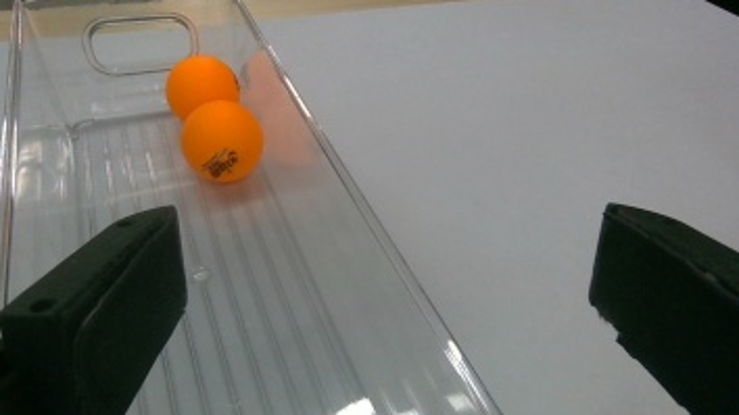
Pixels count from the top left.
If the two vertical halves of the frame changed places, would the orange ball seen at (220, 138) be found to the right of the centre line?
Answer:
yes
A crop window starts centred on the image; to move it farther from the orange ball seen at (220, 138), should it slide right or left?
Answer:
right
